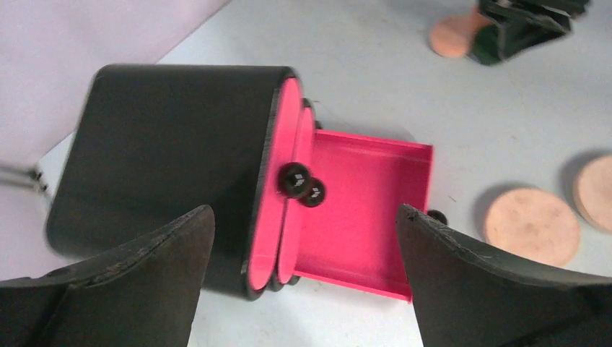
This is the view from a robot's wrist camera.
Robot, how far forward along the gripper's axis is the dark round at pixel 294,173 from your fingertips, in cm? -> 7.8 centimetres.
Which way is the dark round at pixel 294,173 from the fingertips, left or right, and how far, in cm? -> Left: 0.9 centimetres.
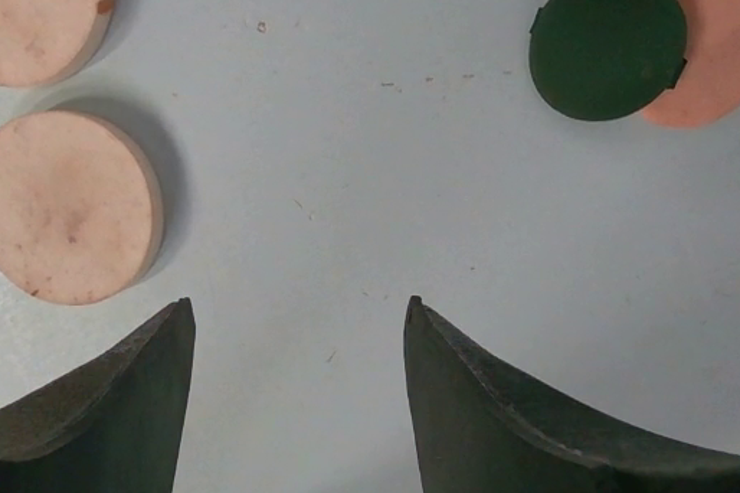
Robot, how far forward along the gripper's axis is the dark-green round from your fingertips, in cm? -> 11.3 centimetres.
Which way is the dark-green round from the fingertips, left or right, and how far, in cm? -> Right: 10.9 centimetres.
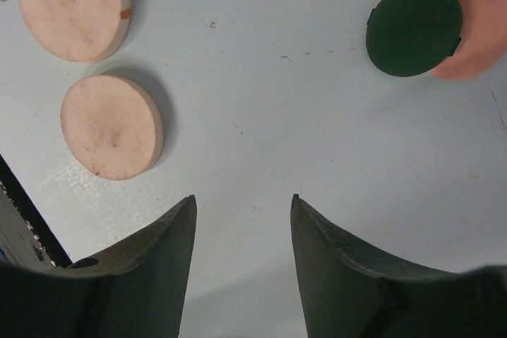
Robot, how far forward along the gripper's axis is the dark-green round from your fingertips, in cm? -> 9.5 centimetres.
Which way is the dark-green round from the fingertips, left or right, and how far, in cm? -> Right: 10.0 centimetres.
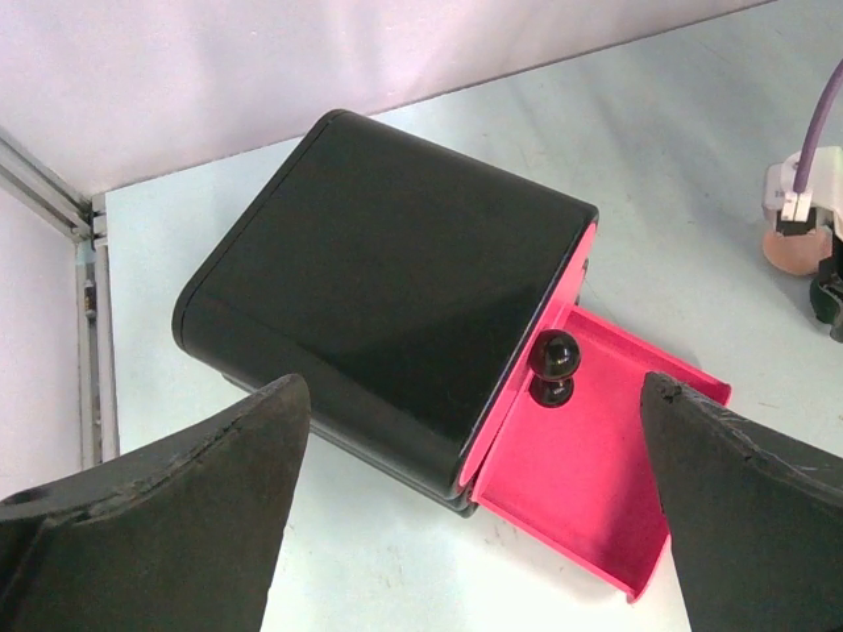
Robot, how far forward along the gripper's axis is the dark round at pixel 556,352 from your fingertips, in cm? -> 11.0 centimetres.
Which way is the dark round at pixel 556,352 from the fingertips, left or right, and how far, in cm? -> Right: 4.6 centimetres.
